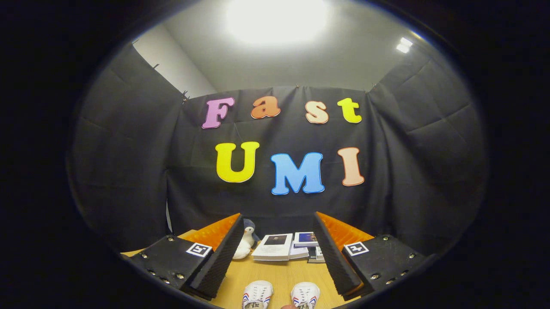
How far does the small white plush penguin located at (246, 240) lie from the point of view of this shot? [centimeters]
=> Roughly 59.4 centimeters.
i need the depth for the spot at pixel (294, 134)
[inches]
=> About 39.5 inches from the camera.
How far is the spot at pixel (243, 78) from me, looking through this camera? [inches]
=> I'd estimate 81.8 inches.
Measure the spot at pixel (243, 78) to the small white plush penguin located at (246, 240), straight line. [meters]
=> approx 2.663 meters
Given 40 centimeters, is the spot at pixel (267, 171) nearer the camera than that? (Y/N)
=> N
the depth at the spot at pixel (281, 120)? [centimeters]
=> Maybe 103.9 centimeters.
